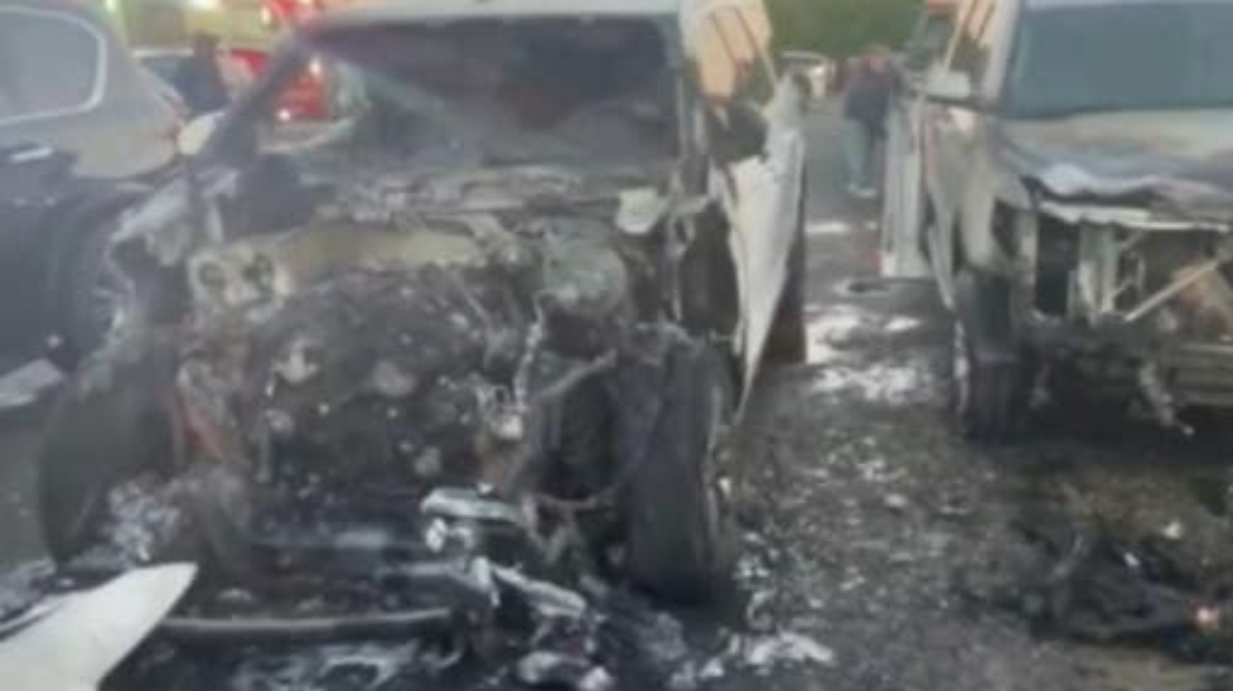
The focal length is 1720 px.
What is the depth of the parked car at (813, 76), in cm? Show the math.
Edge pixels: (781, 50), (829, 95)
Physical span ≈ 35.0 cm
Apparent span = sqrt((829 - 781)^2 + (95 - 50)^2) = 66 px
Depth = focal length * physical span / apparent span = 1720 * 35.0 / 66 = 912.1 cm
